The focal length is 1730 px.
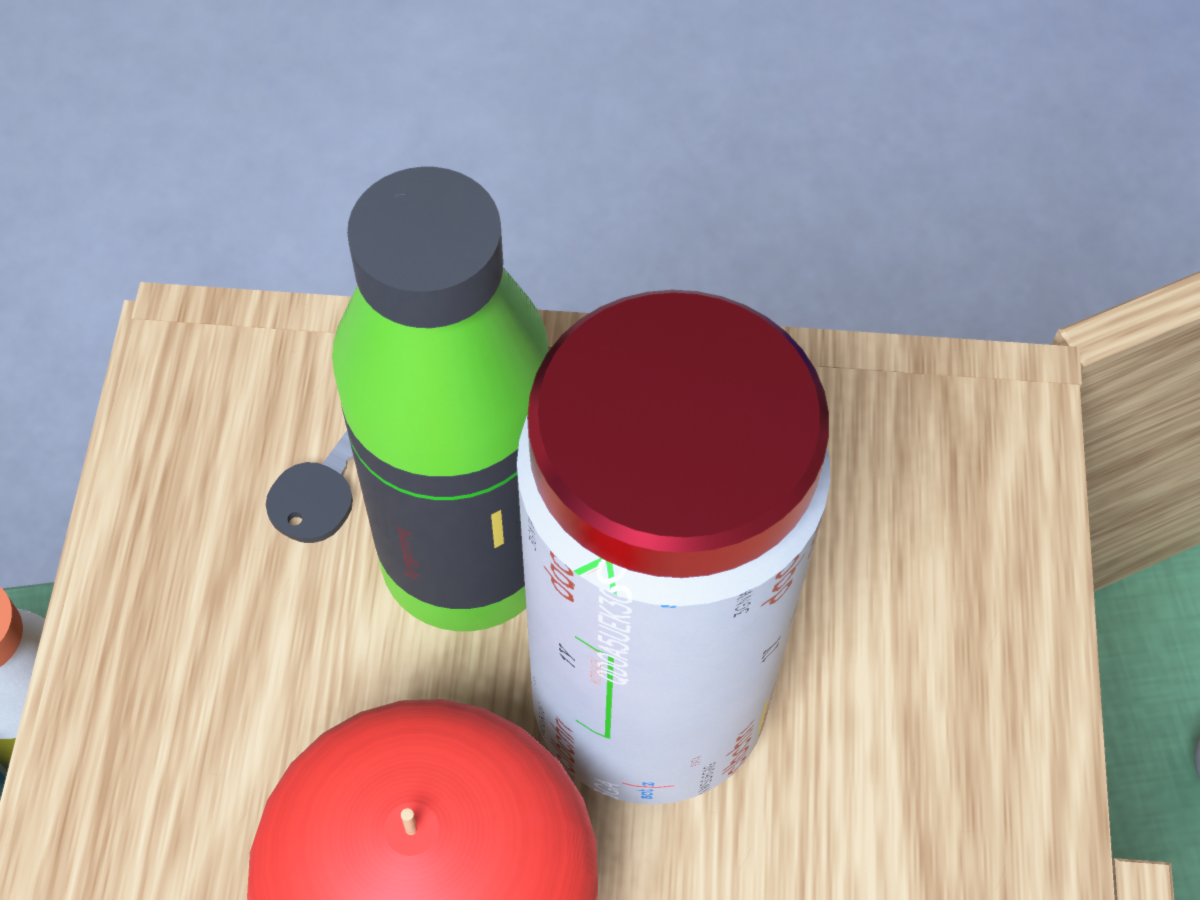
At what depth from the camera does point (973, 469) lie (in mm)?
482

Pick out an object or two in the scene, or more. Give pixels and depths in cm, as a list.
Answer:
- bottle [438, 394]: 35.7 cm
- key [313, 496]: 47.2 cm

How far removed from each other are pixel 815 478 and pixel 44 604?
1.587ft

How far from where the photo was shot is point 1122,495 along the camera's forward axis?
24.46 inches

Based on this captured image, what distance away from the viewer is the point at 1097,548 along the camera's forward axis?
2.180 ft

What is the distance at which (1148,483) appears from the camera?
0.62 metres

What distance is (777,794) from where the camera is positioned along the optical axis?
436mm

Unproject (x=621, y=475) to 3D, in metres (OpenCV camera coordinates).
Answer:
(0.004, 0.005, 0.311)

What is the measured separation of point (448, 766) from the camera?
0.37m

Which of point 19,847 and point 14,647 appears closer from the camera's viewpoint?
point 19,847

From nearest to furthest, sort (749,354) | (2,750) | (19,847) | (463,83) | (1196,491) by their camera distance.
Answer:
(749,354) < (19,847) < (2,750) < (1196,491) < (463,83)

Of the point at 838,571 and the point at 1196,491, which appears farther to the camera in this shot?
the point at 1196,491

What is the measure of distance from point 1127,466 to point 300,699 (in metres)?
0.30

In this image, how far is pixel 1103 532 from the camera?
65.0 centimetres

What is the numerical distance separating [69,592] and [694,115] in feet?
4.56

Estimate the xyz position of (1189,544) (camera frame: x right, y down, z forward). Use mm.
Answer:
(246, 39, 721)

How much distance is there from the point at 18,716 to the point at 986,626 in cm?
33.0

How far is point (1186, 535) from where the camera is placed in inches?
27.83
